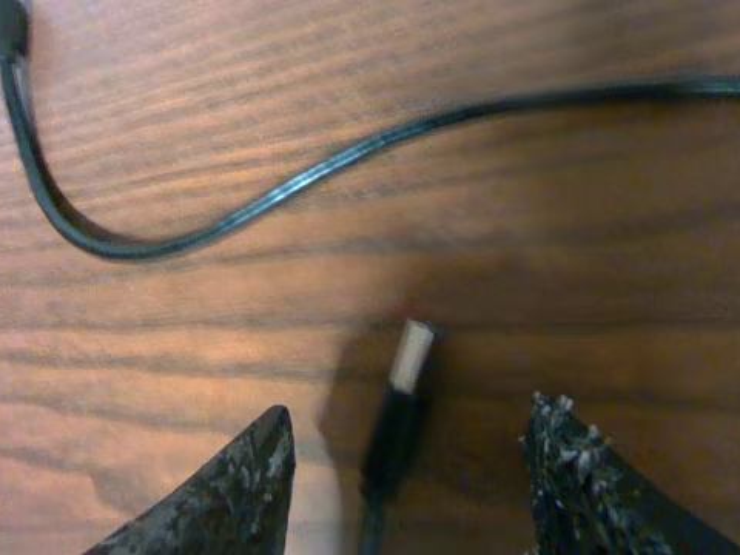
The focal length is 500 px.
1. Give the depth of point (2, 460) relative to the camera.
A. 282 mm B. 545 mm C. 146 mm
C. 146 mm
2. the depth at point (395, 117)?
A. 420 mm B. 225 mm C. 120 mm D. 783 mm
C. 120 mm
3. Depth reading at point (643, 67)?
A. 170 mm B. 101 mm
B. 101 mm
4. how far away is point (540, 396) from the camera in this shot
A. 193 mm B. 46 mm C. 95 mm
C. 95 mm
